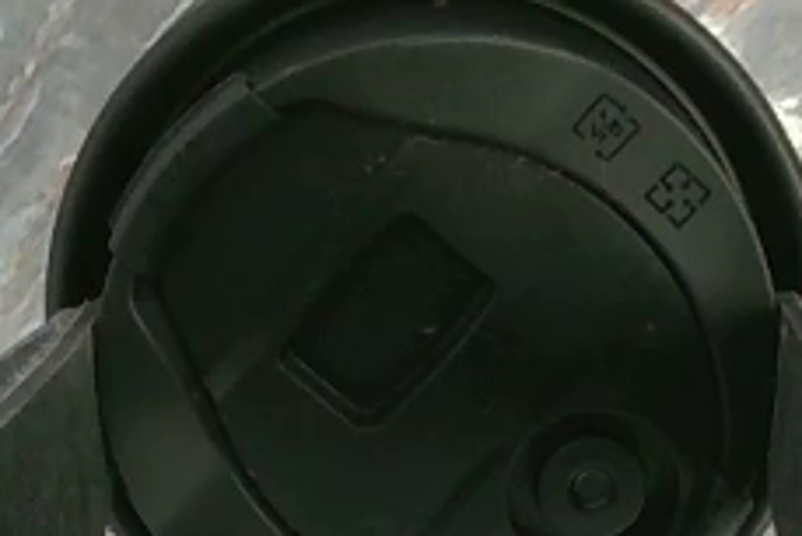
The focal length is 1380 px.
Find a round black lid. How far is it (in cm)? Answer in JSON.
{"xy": [436, 303], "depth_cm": 14.2}
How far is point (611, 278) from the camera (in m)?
0.142
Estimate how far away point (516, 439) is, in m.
0.145
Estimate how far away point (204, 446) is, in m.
0.143
